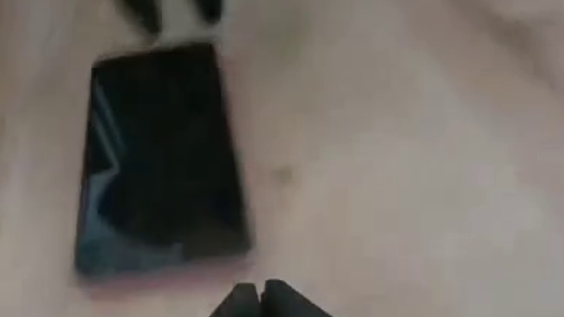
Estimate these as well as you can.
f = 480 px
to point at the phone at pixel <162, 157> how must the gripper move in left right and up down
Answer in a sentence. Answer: Aiming the tool tip at the phone at pixel <162, 157> without moving forward requires 34 mm to the left and 4 mm up.
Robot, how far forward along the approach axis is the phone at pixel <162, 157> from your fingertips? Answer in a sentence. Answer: Moving straight along its axis, the tool tip reaches the level of the phone at pixel <162, 157> after 122 mm.
